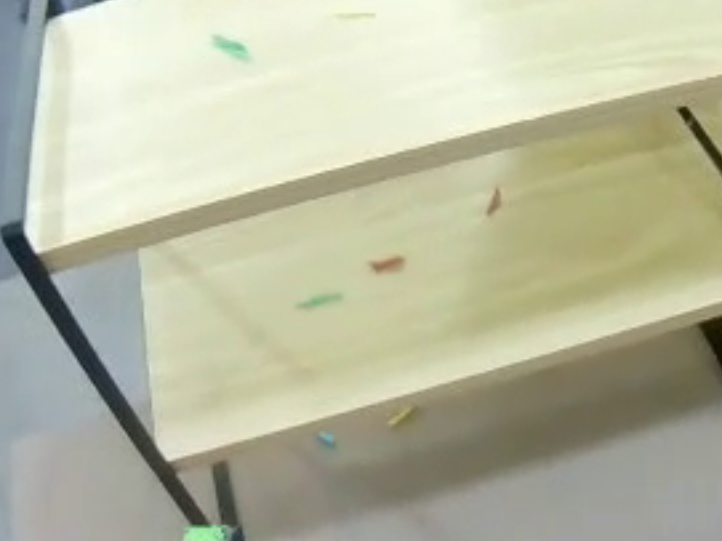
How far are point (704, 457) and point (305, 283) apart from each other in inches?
12.38

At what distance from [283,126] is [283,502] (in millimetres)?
351

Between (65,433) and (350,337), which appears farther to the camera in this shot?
(65,433)

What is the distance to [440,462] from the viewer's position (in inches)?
27.81

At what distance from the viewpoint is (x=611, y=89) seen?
0.429 m

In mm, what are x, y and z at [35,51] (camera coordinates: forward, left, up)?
(531, 190, 125)

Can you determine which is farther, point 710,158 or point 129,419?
point 710,158

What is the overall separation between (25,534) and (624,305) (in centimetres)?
49.2

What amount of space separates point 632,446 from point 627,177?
7.84 inches

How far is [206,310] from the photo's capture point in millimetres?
629

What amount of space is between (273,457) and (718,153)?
0.400 m

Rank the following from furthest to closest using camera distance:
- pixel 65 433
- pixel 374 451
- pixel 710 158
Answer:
1. pixel 65 433
2. pixel 374 451
3. pixel 710 158

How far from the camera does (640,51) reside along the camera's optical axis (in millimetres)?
444

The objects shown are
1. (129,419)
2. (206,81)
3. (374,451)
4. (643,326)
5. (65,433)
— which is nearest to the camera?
(206,81)

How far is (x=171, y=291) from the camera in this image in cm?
64.4

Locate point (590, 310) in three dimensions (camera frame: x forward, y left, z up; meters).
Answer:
(0.575, -0.138, -0.024)

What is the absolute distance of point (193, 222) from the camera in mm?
436

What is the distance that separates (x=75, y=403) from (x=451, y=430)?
4.275 ft

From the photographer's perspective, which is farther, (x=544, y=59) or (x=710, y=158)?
(x=710, y=158)

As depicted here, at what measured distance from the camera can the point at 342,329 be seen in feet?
1.965

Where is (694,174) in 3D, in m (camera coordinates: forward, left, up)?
(0.632, -0.226, 0.067)

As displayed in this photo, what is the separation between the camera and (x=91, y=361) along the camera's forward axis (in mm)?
484

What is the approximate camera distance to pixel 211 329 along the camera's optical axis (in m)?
0.618
